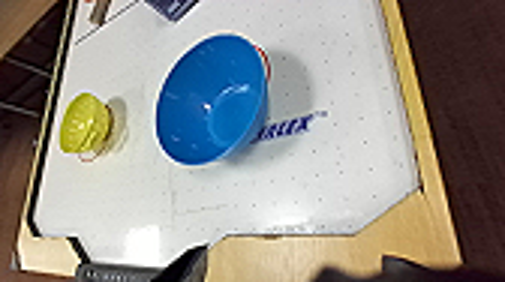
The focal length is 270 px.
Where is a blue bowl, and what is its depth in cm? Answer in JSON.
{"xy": [211, 97], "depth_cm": 36.8}
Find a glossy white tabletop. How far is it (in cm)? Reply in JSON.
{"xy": [332, 181], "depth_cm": 26.4}
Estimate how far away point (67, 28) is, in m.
0.813
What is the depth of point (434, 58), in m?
0.931
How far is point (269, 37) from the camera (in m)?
0.357
